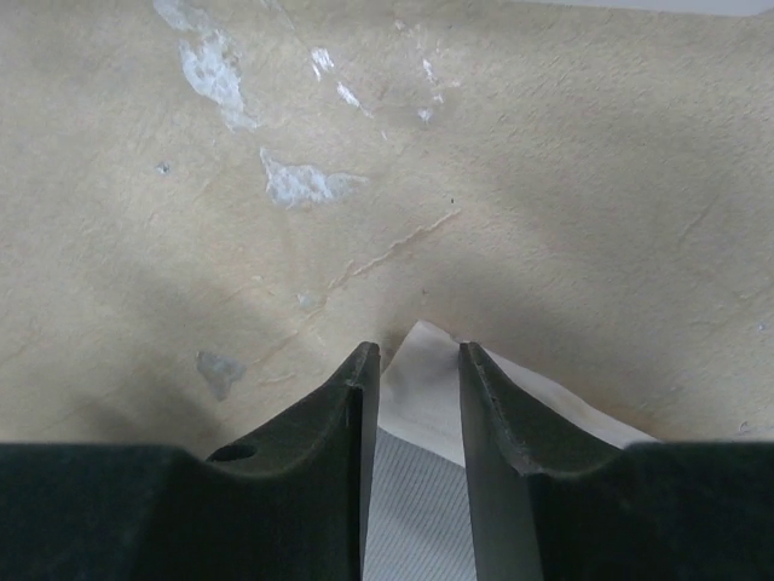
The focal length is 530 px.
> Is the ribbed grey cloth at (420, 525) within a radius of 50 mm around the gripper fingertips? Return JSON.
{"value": false}
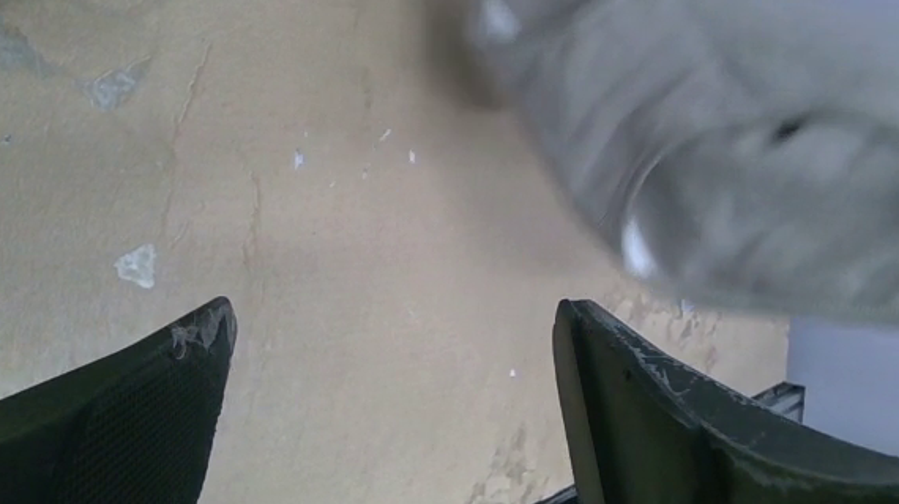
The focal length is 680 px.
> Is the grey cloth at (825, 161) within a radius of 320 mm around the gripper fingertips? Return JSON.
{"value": true}
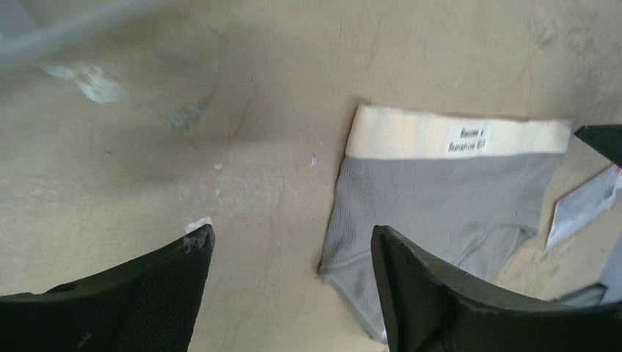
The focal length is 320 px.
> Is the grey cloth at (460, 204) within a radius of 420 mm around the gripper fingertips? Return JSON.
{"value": true}
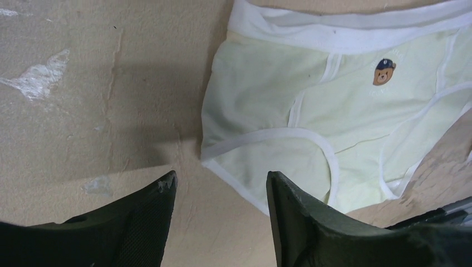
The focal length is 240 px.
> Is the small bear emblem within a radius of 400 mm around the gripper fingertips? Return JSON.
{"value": true}
